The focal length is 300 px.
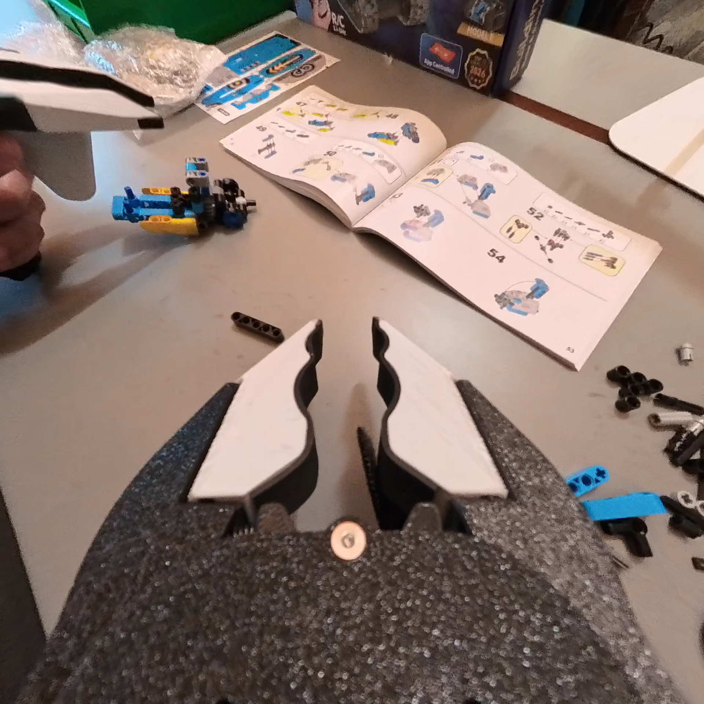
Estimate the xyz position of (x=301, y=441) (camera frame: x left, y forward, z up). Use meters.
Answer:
(0.013, 0.074, -0.023)

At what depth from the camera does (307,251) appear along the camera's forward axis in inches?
9.12

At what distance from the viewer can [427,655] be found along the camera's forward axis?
4.0 centimetres

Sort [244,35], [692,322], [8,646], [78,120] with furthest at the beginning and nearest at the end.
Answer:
[244,35] > [692,322] > [78,120] > [8,646]

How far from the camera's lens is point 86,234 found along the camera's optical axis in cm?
25.5

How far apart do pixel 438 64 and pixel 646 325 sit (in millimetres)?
332

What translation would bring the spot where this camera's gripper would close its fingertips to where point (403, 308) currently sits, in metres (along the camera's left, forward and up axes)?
(-0.036, 0.052, 0.015)

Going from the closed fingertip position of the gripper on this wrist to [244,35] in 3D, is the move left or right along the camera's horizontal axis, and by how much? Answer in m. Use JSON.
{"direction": "left", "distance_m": 0.144}

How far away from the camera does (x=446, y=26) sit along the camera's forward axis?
285 millimetres

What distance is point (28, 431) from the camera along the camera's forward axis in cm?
18.2

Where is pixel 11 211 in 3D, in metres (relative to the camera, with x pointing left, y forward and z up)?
(0.216, 0.187, 0.089)

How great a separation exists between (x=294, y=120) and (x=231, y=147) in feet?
0.233

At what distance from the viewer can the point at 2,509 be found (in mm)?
161

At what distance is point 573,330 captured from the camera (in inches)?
7.28

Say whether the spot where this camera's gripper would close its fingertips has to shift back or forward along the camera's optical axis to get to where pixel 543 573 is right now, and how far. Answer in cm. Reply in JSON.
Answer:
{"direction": "back", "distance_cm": 10.2}

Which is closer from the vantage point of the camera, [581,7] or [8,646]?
[8,646]

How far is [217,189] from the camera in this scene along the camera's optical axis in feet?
0.766

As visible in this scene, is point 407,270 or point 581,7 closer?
point 407,270

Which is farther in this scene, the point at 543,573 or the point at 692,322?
the point at 692,322

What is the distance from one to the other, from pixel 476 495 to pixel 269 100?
423 mm

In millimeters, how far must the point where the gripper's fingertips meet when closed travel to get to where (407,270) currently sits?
90

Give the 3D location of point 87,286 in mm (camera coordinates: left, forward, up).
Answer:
(206, 230, 51)

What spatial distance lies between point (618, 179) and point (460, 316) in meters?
0.191

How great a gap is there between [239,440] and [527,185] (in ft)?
0.910

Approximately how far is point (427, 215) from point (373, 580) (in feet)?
0.749

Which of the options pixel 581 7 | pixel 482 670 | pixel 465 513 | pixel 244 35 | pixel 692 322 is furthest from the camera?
pixel 581 7

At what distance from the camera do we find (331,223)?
0.243 meters
